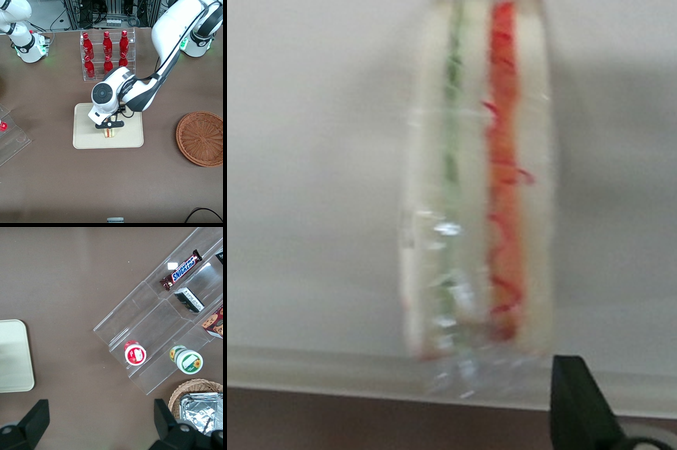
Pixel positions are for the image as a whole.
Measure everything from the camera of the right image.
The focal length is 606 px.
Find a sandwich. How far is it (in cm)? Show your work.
Pixel: (478, 193)
Endpoints: (402, 194), (554, 194)
Apparent size = 554 − 402 = 152 px
Real size ≈ 5.0 cm
Distance from the camera = focal length × real size ÷ apparent size = 606 × 5.0 ÷ 152 = 19.9 cm
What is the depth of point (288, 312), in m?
0.315
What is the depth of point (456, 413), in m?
0.331
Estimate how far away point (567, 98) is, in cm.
26.8
